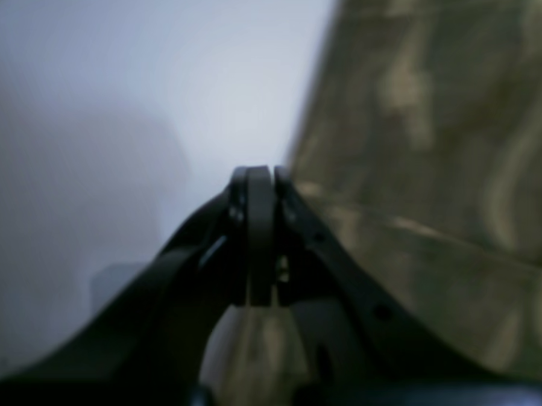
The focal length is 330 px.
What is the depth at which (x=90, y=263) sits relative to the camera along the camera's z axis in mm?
177

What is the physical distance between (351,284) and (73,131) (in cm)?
18.3

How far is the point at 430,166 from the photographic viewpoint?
15.8 centimetres

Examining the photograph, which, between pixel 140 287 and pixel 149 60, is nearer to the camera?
pixel 140 287

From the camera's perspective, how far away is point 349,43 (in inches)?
6.60

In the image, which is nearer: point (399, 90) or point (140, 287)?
point (140, 287)

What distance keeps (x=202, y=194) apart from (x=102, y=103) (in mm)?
80

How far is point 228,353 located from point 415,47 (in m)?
0.177

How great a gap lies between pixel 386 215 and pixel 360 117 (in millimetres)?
49

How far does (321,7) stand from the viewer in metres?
0.171

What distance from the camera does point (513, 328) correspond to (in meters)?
0.148

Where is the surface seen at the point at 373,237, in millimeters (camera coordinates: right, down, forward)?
(49, 17, 159)

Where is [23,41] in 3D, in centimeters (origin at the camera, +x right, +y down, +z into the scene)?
(-15.1, -9.9, 19.2)

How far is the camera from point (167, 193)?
0.174 meters

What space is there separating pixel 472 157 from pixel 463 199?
0.066 feet

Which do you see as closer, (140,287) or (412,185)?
(140,287)

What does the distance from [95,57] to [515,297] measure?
24.8cm

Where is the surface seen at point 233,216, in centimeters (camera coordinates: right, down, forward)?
(-1.1, 0.4, 9.6)

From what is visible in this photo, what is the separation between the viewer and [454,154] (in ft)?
0.515

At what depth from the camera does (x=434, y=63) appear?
0.161 meters

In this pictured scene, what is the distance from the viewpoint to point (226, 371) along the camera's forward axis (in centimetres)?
16.2
